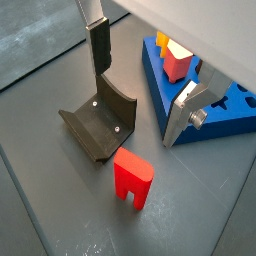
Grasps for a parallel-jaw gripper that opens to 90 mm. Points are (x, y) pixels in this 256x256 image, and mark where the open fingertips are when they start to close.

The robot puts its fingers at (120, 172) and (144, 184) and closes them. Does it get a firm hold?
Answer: No

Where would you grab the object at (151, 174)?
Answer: [[124, 208], [140, 151]]

